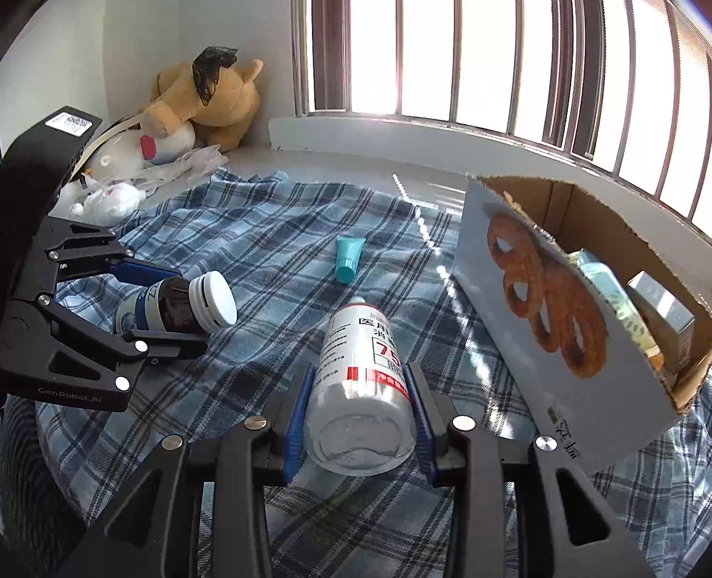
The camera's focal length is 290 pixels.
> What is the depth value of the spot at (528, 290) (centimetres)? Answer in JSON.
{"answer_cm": 14.3}
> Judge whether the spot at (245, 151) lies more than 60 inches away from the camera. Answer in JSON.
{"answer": false}
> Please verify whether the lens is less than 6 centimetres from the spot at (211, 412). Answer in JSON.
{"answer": false}
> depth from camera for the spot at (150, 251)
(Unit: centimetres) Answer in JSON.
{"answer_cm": 28.8}
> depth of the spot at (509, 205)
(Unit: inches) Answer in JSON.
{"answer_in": 5.8}
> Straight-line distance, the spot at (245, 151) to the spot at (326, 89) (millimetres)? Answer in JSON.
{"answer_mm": 281}
